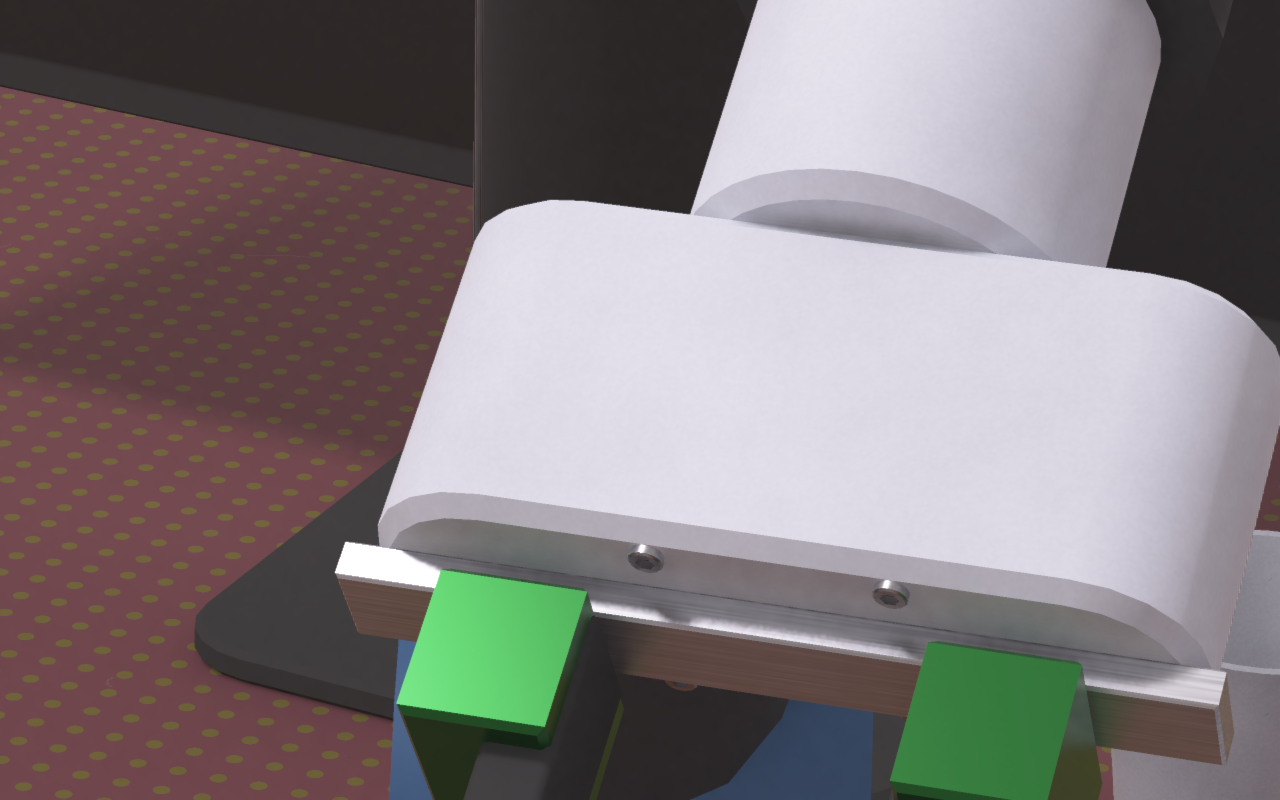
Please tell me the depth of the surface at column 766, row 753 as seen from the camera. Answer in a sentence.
The surface at column 766, row 753 sits about 118.6 cm away.

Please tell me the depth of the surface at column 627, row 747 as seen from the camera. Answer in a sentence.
The surface at column 627, row 747 sits about 117.0 cm away.

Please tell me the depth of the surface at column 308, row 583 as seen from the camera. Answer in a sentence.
The surface at column 308, row 583 sits about 154.3 cm away.

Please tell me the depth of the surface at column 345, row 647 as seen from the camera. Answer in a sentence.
The surface at column 345, row 647 sits about 150.7 cm away.

